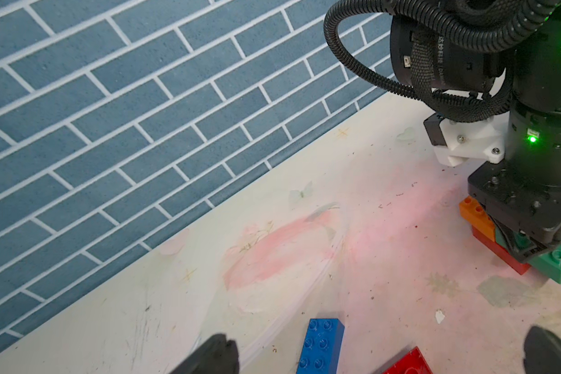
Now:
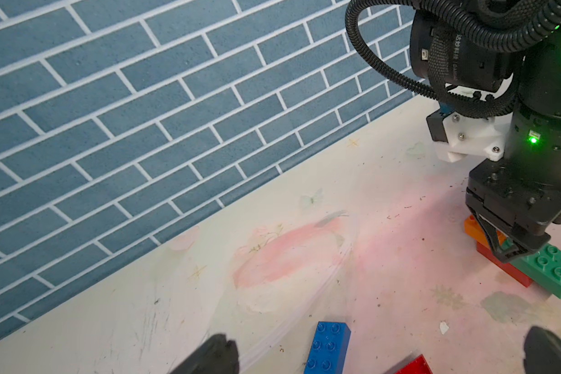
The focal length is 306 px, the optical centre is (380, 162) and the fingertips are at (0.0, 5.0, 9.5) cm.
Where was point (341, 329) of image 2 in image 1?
[333, 326]
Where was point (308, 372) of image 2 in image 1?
[301, 372]
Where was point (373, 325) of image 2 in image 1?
[366, 319]
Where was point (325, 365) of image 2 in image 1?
[318, 363]
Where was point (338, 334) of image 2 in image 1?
[330, 330]
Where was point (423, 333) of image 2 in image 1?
[419, 324]
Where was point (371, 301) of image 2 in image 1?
[364, 294]
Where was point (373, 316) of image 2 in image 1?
[367, 309]
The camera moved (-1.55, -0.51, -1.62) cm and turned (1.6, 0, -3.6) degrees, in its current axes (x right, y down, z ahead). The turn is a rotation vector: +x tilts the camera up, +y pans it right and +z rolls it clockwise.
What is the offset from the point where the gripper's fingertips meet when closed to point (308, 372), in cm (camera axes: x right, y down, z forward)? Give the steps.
In image 1: (301, 372)
Lens distortion: small
Corrected for the turn = (301, 372) rotated by (-1.6, 0, 3.6) degrees = (286, 379)
Shift in x = 286 − 308 = -22 px
Pixels from centre = 286 − 380 = -94 px
Depth = (focal length × move right − pixels from centre × move ahead) / shift = (306 × (-1.55) − (-94) × (-1.62)) / (-22) = (-474.3 − 152.28) / (-22) = -626.58 / (-22) = 28.5 cm
Right of the camera ≈ -6.6 cm
Down from the camera ≈ 18.2 cm
Offset = (right, down, depth) − fingertips = (-6.6, 18.2, 28.5) − (0.0, 5.0, 9.5) = (-6.6, 13.2, 19.0) cm
Would the fingertips close on that exact spot? no
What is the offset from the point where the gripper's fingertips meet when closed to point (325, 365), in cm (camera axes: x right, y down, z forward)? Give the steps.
In image 1: (318, 363)
Lens distortion: small
Corrected for the turn = (318, 363) rotated by (-1.6, 0, 3.6) degrees = (304, 371)
Shift in x = 304 − 325 = -21 px
Pixels from centre = 304 − 380 = -76 px
Depth = (focal length × move right − pixels from centre × move ahead) / shift = (306 × (-1.55) − (-76) × (-1.62)) / (-21) = (-474.3 − 123.12) / (-21) = -597.42 / (-21) = 28.4 cm
Right of the camera ≈ -5.0 cm
Down from the camera ≈ 17.5 cm
Offset = (right, down, depth) − fingertips = (-5.0, 17.5, 28.4) − (0.0, 5.0, 9.5) = (-5.0, 12.5, 18.9) cm
Would the fingertips close on that exact spot? no
